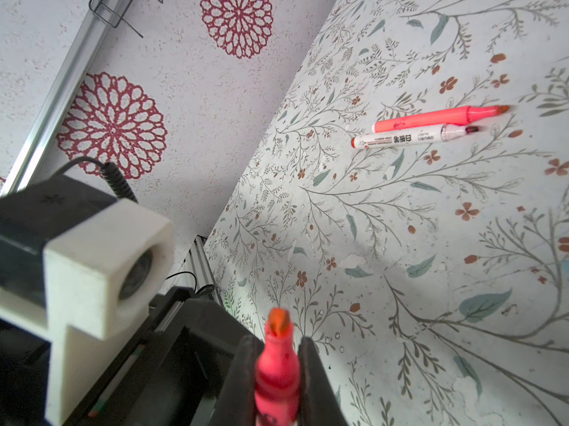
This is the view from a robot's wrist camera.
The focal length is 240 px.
> If a point cloud filter discards everything nearer than a cutoff distance, which of the pink pen at column 277, row 393 or the white pen at column 439, row 132 could survive while the other is cut?
The white pen
> If the white pen at column 439, row 132 were slid left in the camera's view with the gripper held still, would the two get closer?
Yes
> Which direction would be a mistaken instruction for sliding from the white pen at column 439, row 132 over to the pink pen at column 277, row 393 in this image, left or right?
Right
> Taking image rows numbered from the bottom, is the row of the white pen at column 439, row 132 minus the row of the pink pen at column 277, row 393 negative or positive?
Positive
